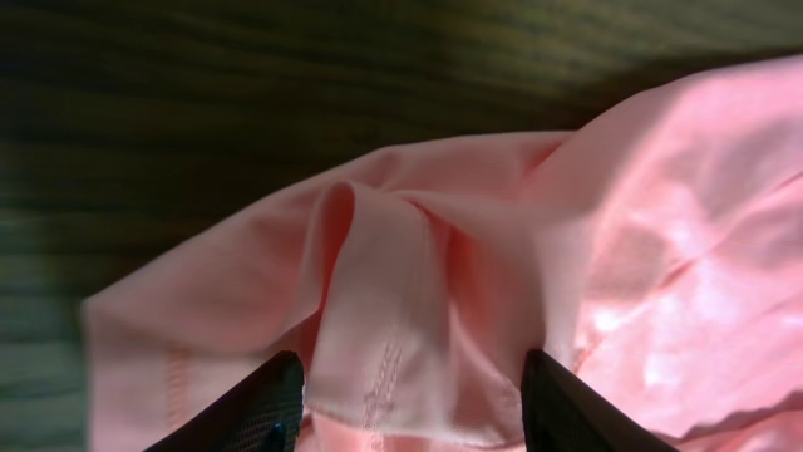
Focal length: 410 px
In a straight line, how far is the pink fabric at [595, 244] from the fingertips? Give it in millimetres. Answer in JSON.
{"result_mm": 59}

